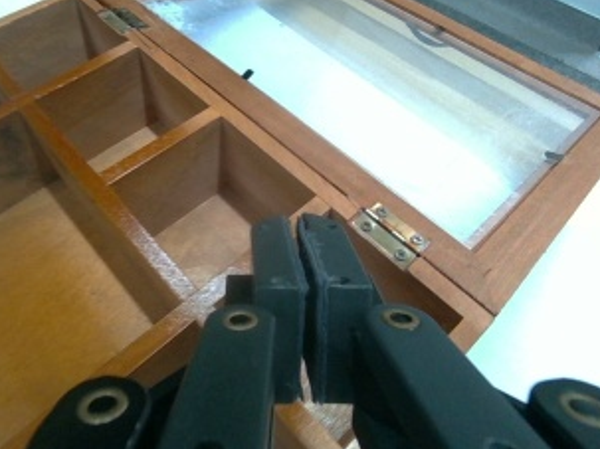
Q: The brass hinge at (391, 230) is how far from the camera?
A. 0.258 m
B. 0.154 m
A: B. 0.154 m
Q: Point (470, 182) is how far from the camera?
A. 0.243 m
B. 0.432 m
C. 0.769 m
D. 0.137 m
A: A. 0.243 m
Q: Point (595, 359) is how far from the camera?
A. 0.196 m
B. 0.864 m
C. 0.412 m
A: A. 0.196 m
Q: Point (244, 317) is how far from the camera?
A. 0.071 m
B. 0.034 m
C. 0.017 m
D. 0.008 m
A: A. 0.071 m
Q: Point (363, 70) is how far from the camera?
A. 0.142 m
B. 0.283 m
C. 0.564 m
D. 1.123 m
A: B. 0.283 m
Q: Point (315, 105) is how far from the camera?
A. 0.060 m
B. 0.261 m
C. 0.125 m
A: B. 0.261 m
